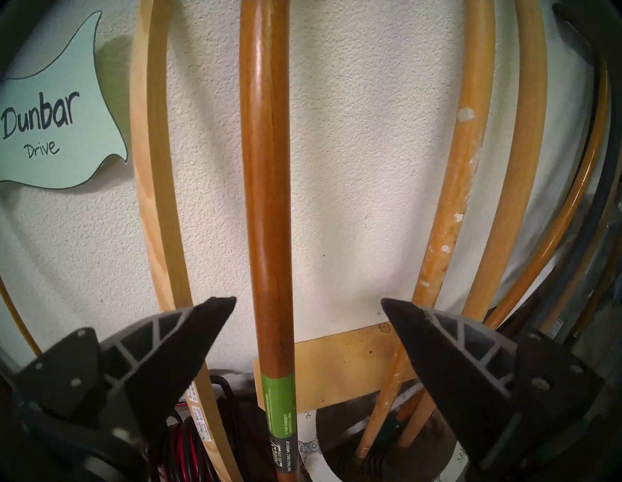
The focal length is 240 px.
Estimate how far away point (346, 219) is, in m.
0.33
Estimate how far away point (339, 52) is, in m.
0.20
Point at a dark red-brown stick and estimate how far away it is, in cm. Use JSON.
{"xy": [269, 202], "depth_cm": 14.7}
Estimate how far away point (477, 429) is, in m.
0.05
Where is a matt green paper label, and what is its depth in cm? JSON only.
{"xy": [278, 394], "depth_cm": 19.4}
